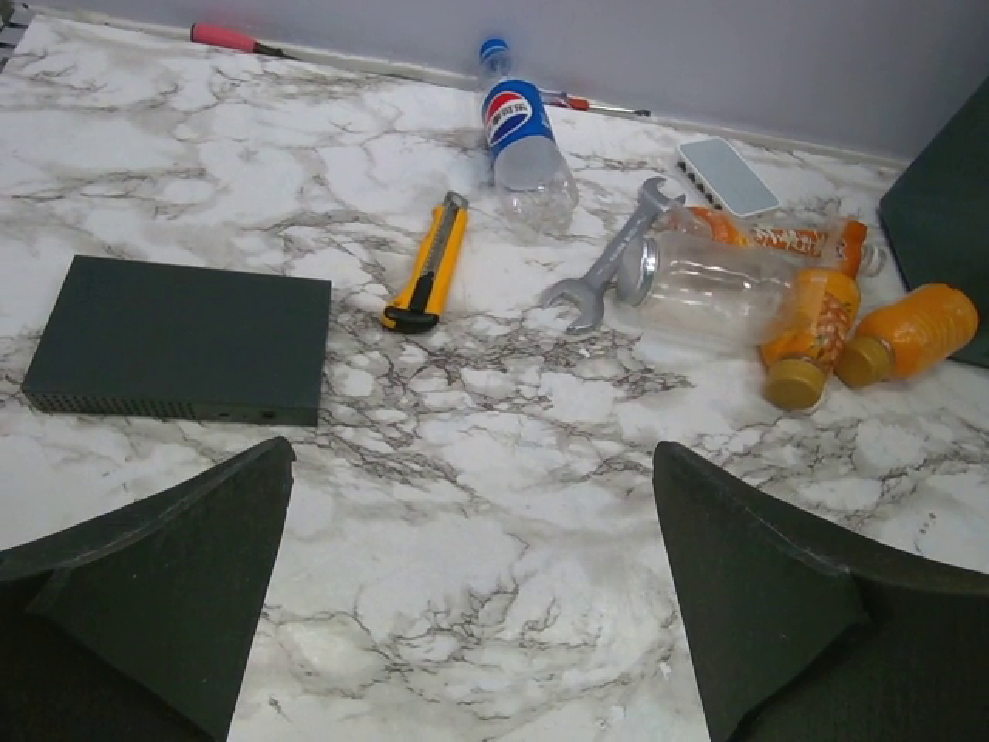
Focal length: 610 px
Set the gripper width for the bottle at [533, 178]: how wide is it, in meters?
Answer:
0.052 m.
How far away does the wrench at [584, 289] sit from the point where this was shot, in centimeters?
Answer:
49.3 cm.
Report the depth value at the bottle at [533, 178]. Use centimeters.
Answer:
50.6 cm.
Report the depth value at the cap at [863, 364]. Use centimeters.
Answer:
48.8 cm.
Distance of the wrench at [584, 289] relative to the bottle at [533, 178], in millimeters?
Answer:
104 mm.
